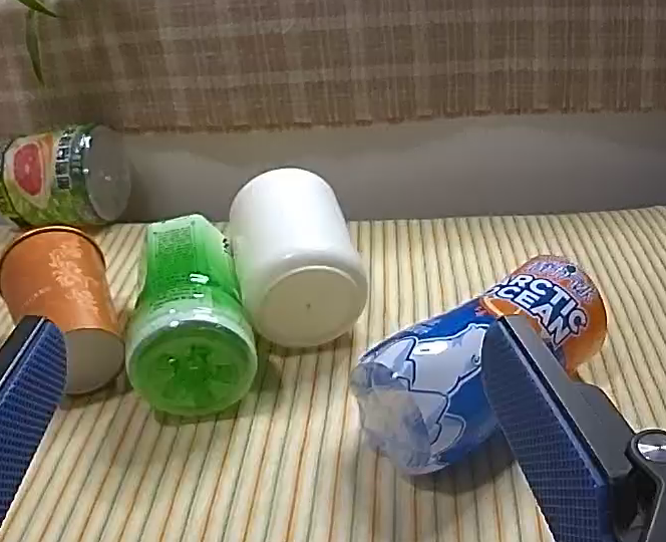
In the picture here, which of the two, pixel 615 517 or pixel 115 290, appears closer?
pixel 615 517

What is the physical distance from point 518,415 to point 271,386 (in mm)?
243

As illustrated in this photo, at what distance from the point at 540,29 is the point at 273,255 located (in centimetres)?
27.6

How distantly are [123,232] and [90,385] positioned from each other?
17.8 cm

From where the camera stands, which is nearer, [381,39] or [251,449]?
[251,449]

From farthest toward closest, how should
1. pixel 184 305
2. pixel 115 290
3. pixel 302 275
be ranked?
1. pixel 115 290
2. pixel 302 275
3. pixel 184 305

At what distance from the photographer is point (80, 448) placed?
0.295 metres

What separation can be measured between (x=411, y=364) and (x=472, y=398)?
30mm

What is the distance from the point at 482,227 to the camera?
45.9cm

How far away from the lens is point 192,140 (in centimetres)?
48.6

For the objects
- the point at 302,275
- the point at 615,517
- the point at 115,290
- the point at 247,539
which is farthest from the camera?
the point at 115,290

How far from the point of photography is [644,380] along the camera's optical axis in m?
0.315

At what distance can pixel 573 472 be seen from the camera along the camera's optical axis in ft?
0.269

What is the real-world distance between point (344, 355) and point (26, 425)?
0.873 ft

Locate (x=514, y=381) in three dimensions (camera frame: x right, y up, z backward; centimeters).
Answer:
(3.2, -2.0, -10.5)

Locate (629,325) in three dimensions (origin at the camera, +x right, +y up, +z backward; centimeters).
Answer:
(18.4, -4.0, -35.3)

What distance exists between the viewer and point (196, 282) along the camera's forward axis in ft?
1.023

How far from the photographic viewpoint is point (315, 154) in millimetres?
490

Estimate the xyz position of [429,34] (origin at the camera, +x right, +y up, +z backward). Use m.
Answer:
(0.075, 0.173, -0.431)

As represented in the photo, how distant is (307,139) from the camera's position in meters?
0.483

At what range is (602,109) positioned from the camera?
0.462 m

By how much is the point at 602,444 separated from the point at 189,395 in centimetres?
25.1

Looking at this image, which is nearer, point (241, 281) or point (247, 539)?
point (247, 539)
